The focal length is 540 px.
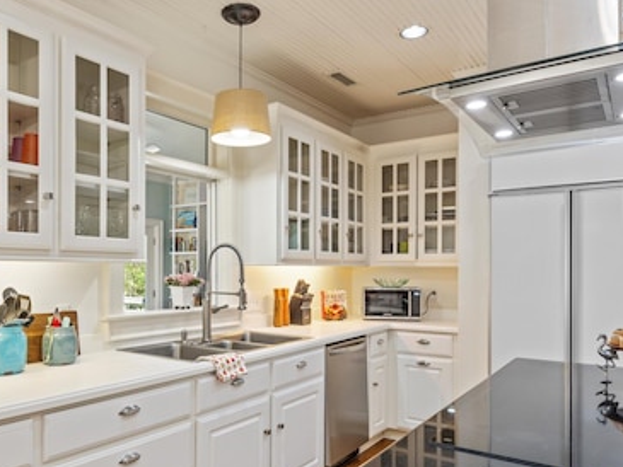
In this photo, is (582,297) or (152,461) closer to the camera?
(152,461)

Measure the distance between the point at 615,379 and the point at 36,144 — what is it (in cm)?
251

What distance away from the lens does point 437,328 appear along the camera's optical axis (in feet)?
13.1

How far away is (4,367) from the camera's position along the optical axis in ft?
6.22

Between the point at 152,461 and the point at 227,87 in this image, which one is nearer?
the point at 152,461

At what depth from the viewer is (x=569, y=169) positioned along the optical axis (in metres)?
3.27

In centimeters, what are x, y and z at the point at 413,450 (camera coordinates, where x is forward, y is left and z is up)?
(133, -25, -54)

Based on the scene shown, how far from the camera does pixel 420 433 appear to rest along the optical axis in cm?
149

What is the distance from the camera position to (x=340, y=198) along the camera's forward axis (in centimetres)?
427

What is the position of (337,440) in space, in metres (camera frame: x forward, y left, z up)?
(3.33, -0.15, -1.31)

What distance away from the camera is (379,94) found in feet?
14.8

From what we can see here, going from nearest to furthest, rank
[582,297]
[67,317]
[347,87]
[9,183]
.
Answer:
1. [9,183]
2. [67,317]
3. [582,297]
4. [347,87]

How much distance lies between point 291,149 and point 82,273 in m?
1.72

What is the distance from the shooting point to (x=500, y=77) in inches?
57.0

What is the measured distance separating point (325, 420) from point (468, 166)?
1932 mm

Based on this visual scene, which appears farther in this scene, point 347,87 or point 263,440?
point 347,87

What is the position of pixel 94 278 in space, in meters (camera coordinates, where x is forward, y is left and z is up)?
(2.52, 1.06, -0.22)

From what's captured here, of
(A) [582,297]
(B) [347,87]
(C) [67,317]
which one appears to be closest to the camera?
(C) [67,317]

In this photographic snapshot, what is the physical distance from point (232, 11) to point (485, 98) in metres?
1.87

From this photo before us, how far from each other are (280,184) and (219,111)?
76cm

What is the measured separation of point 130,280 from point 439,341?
227 centimetres

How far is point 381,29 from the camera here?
3.33m

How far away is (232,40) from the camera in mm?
3365
